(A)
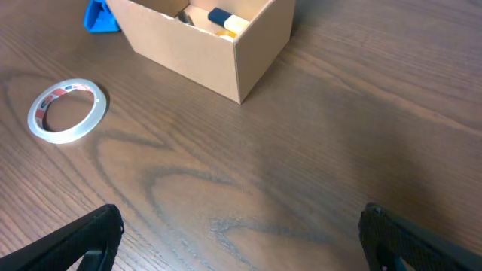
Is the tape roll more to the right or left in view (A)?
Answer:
left
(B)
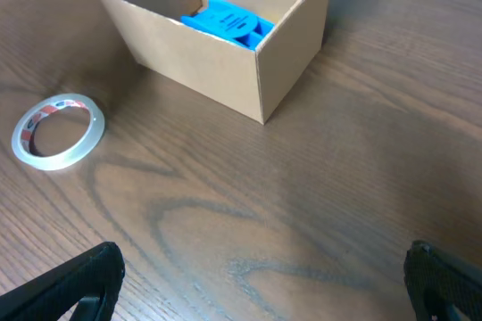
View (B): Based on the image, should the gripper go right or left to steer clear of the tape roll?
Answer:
right
